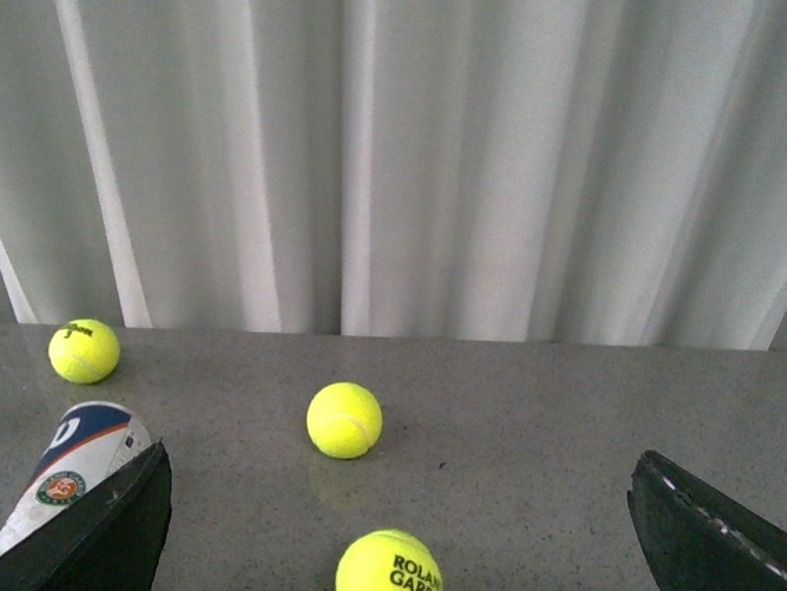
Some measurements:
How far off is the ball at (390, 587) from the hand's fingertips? Distance is 25.3 centimetres.
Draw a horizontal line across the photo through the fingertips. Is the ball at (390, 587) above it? No.
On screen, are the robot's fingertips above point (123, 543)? Yes.
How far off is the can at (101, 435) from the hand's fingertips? Distance is 38.2 centimetres.
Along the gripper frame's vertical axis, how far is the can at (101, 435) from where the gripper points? It's 20.7 centimetres down in the gripper's frame.
